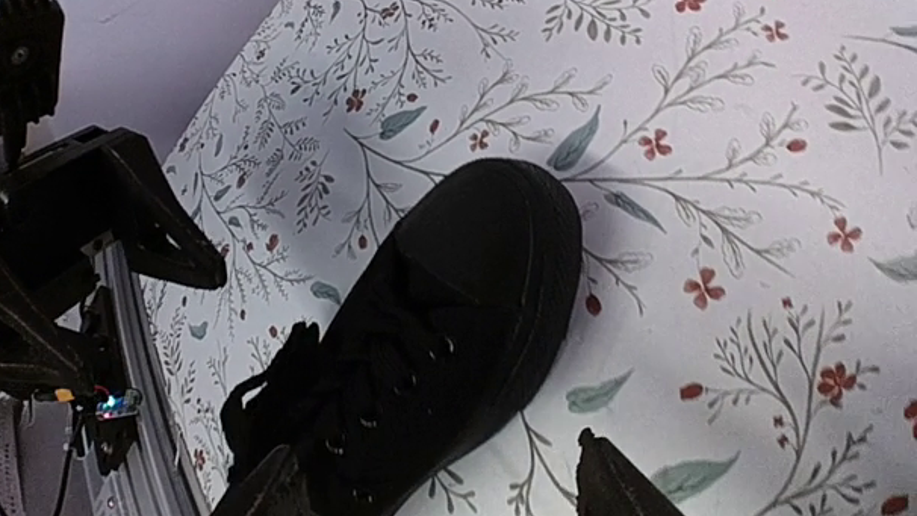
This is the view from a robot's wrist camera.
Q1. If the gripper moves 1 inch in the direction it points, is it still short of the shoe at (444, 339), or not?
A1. yes

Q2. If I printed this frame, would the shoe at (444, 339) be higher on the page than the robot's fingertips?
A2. yes

